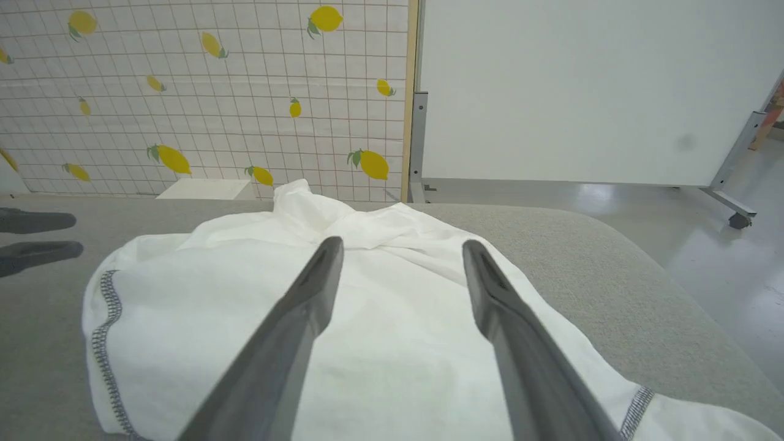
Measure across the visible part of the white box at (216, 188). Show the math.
True span ~ 24.4 cm
Edges: (168, 188), (253, 189)
Apparent span = sqrt((253 - 168)**2 + (189 - 188)**2) = 85 px
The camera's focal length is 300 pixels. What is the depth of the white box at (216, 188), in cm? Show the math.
Distance = focal length * true span / apparent span = 300 * 24.4 / 85 = 86.1 cm
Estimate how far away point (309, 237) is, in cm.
30.7
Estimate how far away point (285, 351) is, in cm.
6.5
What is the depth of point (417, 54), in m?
0.781
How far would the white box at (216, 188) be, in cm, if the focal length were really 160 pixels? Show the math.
Distance = focal length * true span / apparent span = 160 * 24.4 / 85 = 45.9 cm
